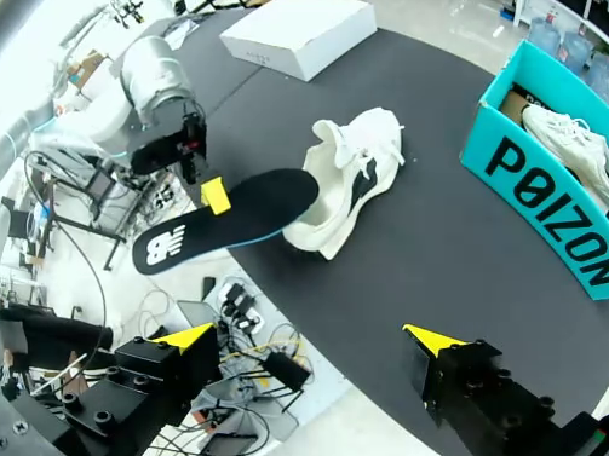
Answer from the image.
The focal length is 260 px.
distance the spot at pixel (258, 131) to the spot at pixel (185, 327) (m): 0.876
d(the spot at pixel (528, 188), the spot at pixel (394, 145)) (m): 0.229
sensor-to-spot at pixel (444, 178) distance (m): 0.389
